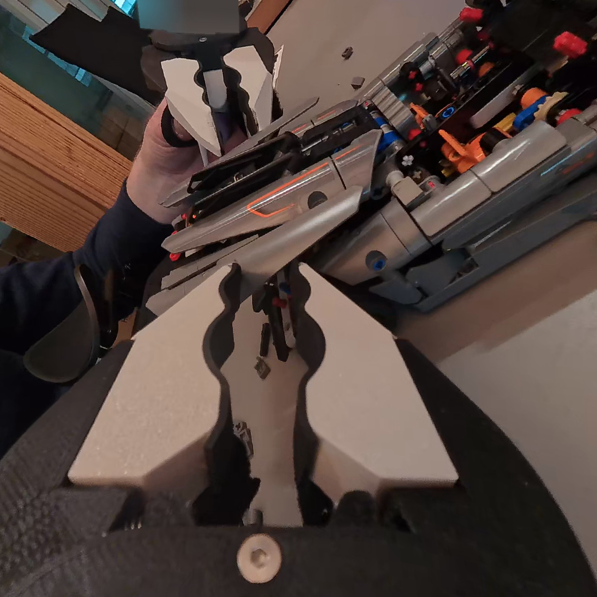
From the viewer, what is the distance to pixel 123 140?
13.532 ft

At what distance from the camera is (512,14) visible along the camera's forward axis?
0.539 feet

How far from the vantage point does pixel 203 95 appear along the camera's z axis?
231 mm

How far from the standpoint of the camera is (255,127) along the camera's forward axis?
218 millimetres

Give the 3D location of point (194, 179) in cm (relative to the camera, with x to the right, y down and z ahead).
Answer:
(-5.3, -5.9, 17.9)

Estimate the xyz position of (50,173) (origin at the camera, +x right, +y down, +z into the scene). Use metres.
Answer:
(-0.421, -0.211, 0.587)

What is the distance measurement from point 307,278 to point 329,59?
14.10 inches

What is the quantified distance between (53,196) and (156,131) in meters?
0.435

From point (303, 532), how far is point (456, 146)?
161mm

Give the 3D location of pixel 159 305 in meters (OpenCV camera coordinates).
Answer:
(-0.066, 0.003, 0.169)

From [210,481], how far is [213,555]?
0.083ft

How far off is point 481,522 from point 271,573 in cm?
3.3

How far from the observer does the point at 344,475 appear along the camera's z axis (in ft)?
0.226

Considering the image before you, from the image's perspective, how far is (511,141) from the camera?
0.134 m

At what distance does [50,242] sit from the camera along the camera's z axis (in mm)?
688

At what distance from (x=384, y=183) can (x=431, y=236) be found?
0.113 feet

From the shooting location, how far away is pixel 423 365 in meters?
0.090

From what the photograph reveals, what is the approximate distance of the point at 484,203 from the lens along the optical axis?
0.137m
